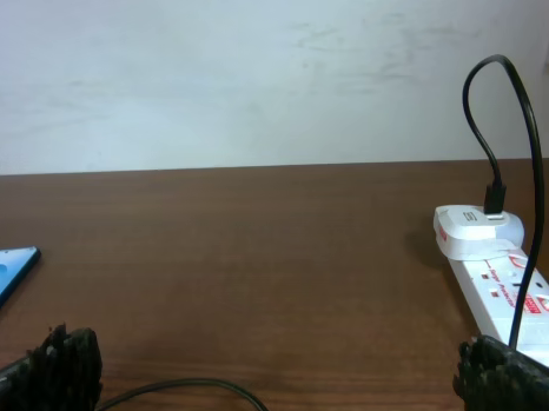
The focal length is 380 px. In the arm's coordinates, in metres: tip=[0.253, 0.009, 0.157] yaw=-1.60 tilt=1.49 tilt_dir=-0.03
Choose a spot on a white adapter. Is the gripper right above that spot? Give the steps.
White adapter: pixel (480, 239)
Where the gripper would land: below the picture
Error right in the picture ~ 0.161 m
Error up in the picture ~ 0.214 m
Picture right, in the arm's axes = (cos(yaw), sin(yaw)) = (cos(-1.60), sin(-1.60)) = (-0.029, -1.000)
Picture up, in the arm's axes = (-sin(yaw), cos(yaw)) = (1.000, -0.029)
Move = error right * picture right + error up * picture up = 0.161 * (-0.029, -1.000) + 0.214 * (1.000, -0.029) = (0.209, -0.167) m
Goal = tip + move = (0.253, 0.009) + (0.209, -0.167) = (0.462, -0.158) m
Distance to move = sqrt(0.209**2 + (-0.167)**2) = 0.268 m
Lined up (within 0.02 m)? 0.268 >= 0.02, so no
